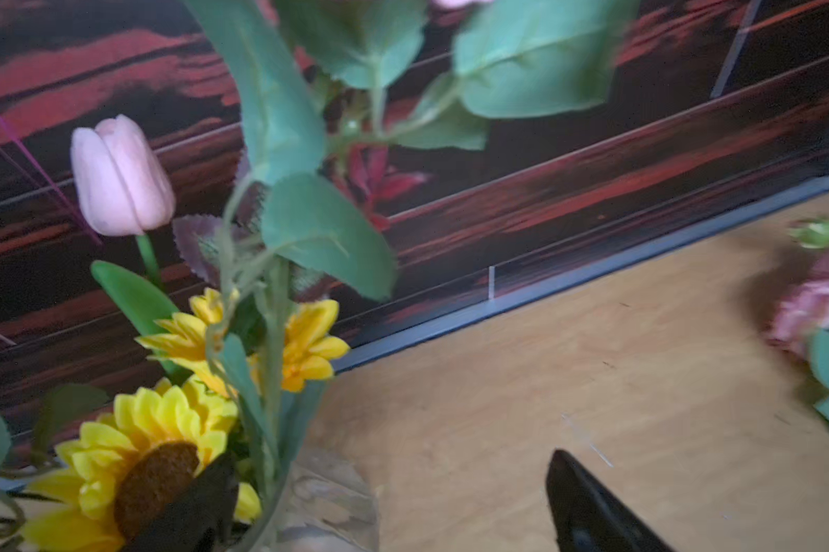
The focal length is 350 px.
- Give the horizontal offset in the image from the fingertips to the yellow sunflower @ (138, 455). Reply in plain English.
- Maybe 10.0 cm to the left.
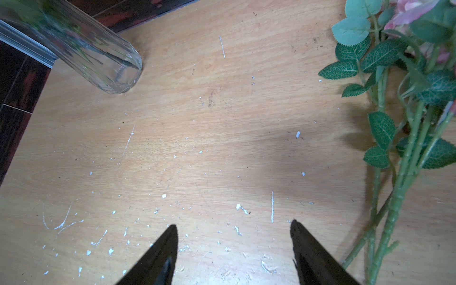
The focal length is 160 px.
- Give the horizontal offset in the image from the fingertips to the vase @ (105, 58). Reply in plain English.
- Maybe 23.7 cm to the left.
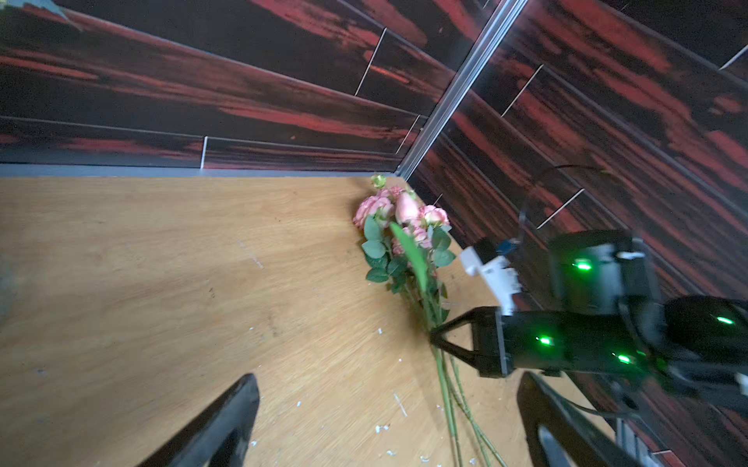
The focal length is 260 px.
- Give the horizontal offset in the image from the fingertips to the pink rose @ (375, 205). Reply in plain English.
- Maybe 1.4 cm to the left.
